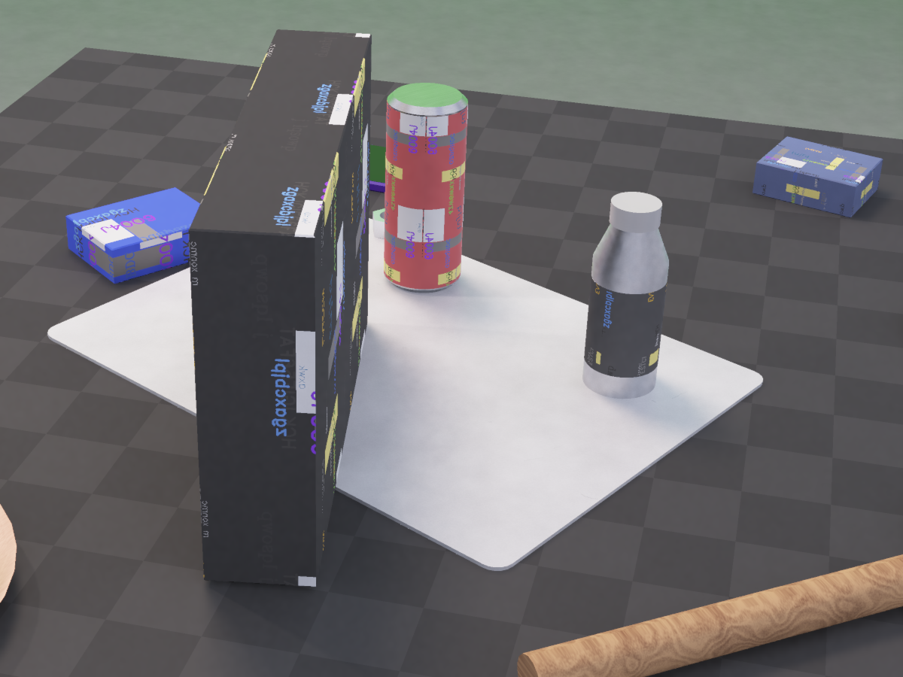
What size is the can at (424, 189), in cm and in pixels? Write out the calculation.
Physical size ≈ 14.0 cm
Opposite edges: (421, 293), (428, 83)
Size in the image = sqrt((428 - 421)^2 + (293 - 83)^2) = 210 px
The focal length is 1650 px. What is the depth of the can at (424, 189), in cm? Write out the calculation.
Distance from the camera = focal length * physical size / size in the image = 1650 * 14.0 / 210 = 110.0 cm
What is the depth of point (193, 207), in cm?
117.2
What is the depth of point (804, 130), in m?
1.418
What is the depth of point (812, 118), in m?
3.369
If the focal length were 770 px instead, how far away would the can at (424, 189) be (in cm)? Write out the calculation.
Distance from the camera = focal length * physical size / size in the image = 770 * 14.0 / 210 = 51.3 cm
